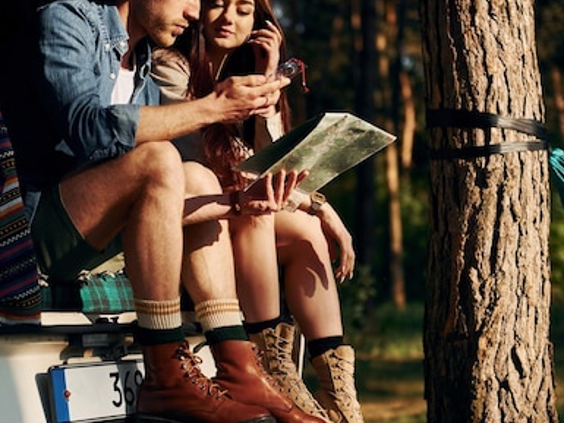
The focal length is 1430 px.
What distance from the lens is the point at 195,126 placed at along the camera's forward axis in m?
3.78

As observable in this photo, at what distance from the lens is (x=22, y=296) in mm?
3456

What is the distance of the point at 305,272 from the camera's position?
4.36 meters

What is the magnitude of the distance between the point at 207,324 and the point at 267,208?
36 centimetres

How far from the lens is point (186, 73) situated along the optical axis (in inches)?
177

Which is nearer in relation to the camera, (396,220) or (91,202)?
(91,202)

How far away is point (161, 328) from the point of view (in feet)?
12.1

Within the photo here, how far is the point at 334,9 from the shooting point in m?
35.4

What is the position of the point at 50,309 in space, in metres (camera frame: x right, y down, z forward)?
(-0.62, 0.26, 3.85)

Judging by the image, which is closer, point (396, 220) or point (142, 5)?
point (142, 5)

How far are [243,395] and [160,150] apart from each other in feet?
2.24

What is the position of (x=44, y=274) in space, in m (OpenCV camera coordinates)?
(-0.63, 0.17, 3.83)

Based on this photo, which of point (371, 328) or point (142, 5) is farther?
point (371, 328)

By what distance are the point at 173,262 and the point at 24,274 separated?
0.41 meters

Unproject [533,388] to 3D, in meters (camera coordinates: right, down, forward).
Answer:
(0.79, 0.55, 4.49)

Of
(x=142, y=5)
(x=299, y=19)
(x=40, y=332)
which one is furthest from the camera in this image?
(x=299, y=19)

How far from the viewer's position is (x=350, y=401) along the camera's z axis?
4.34 metres

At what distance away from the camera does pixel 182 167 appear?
3.81m

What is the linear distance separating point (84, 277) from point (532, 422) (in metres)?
1.49

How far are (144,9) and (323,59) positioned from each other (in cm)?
3147

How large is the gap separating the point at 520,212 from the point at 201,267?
114 centimetres

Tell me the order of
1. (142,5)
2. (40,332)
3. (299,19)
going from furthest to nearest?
(299,19) > (142,5) > (40,332)

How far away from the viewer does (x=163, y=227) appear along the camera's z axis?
367 centimetres
